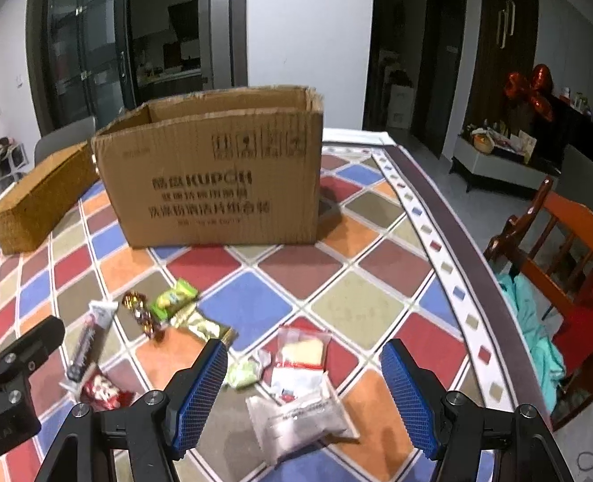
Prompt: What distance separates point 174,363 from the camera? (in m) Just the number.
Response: 0.194

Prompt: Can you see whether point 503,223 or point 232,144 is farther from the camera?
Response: point 503,223

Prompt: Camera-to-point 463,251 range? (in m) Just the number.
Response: 0.297

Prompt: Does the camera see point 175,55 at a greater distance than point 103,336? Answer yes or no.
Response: Yes

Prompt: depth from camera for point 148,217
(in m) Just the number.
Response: 0.269

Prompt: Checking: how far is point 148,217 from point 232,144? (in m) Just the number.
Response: 0.129

